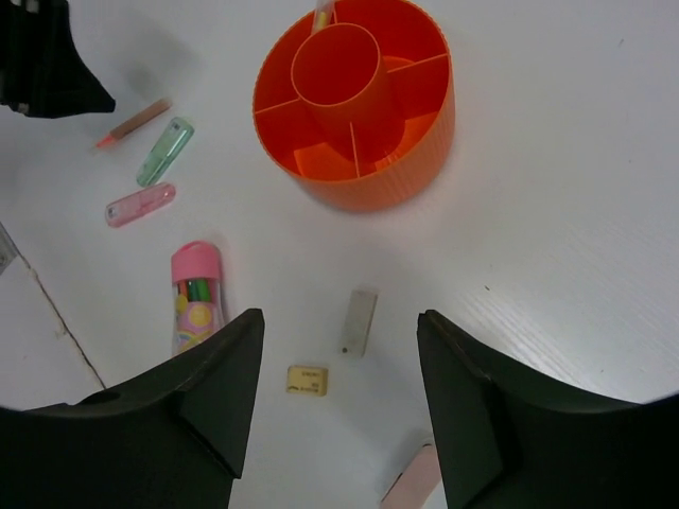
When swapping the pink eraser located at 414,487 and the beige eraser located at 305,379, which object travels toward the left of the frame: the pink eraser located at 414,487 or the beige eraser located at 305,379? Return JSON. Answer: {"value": "the pink eraser"}
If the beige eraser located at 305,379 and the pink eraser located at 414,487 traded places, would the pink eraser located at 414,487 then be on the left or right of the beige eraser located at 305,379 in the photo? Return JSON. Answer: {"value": "left"}
